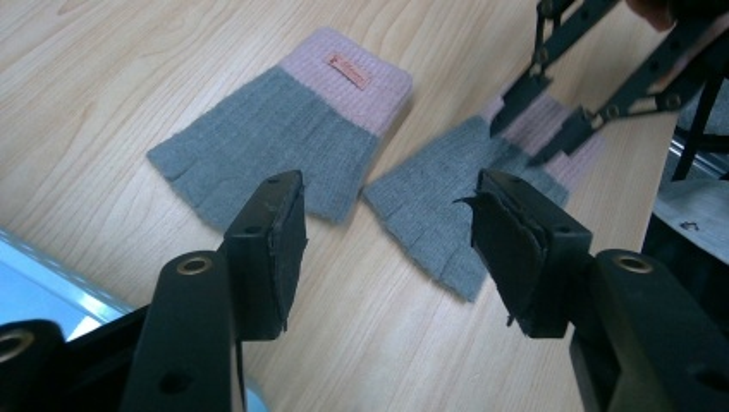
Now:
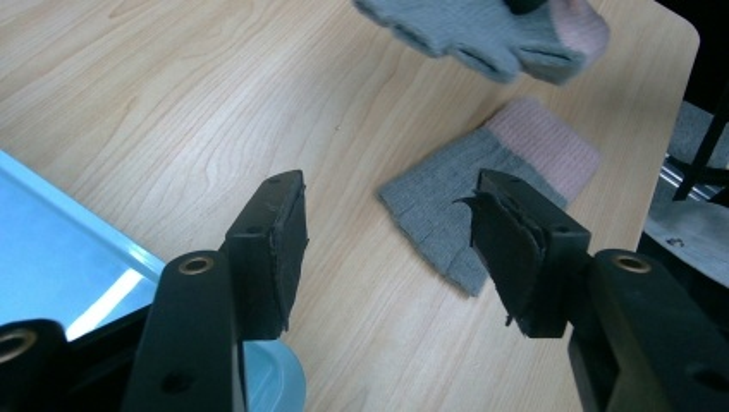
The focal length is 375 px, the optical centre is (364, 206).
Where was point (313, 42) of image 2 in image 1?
[287, 29]
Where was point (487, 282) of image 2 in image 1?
[485, 285]
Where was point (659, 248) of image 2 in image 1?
[672, 232]
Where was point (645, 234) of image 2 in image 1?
[656, 217]
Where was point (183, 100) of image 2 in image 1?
[145, 103]
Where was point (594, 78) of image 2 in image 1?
[594, 53]
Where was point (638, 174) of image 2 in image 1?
[644, 156]
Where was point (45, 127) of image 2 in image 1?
out of view
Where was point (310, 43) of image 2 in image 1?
[283, 31]
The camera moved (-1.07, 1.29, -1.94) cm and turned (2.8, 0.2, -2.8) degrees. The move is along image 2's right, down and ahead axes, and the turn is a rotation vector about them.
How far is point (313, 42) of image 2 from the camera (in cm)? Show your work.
Same point in image 1: (287, 29)
Lens distortion: small
Without the rotation = (287, 29) rotated by (-2.8, -0.2, 2.8) degrees = (295, 47)
Parallax in x = 295 - 313 = -18 px
Pixels from centre = 295 - 364 = -69 px
Depth = (focal length * move right - pixels from centre * move ahead) / parallax = (375 * (-1.07) - (-69) * (-1.94)) / (-18) = (-401.25 - 133.86) / (-18) = -535.11 / (-18) = 29.7 cm
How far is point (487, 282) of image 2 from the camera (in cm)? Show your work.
Same point in image 1: (485, 285)
Lens distortion: small
Without the rotation = (485, 285) rotated by (-2.8, -0.2, 2.8) degrees = (481, 310)
Parallax in y = 310 - 282 = 28 px
Pixels from centre = 310 - 206 = 104 px
Depth = (focal length * move down - pixels from centre * move ahead) / parallax = (375 * 1.29 - 104 * (-1.94)) / 28 = (483.75 - (-201.76)) / 28 = 685.51 / 28 = 24.5 cm
